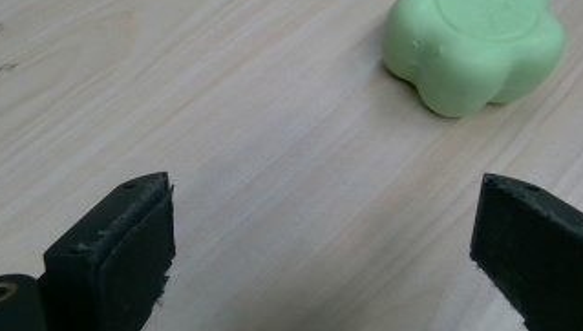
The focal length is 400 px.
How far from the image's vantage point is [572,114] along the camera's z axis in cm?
16.7

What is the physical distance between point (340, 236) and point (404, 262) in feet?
0.080

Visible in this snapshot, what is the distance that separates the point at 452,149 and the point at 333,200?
0.054 m

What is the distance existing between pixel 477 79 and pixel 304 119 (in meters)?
0.067

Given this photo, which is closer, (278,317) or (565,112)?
(278,317)

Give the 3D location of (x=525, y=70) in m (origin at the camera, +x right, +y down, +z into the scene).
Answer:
(0.084, -0.034, 0.143)

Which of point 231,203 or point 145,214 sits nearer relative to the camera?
point 145,214

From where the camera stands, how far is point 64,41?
18.5cm

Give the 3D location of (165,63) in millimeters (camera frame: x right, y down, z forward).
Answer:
(-57, -46, 179)

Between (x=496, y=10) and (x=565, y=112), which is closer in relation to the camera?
(x=496, y=10)

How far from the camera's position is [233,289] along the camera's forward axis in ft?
0.454

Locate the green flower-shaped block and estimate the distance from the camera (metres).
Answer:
[476,32], 0.140 metres

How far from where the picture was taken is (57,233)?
0.146 m

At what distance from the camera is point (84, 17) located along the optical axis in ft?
0.627

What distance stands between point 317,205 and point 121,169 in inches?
3.11

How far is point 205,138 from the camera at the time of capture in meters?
0.163

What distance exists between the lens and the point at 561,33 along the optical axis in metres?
0.143

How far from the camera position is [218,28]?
188mm
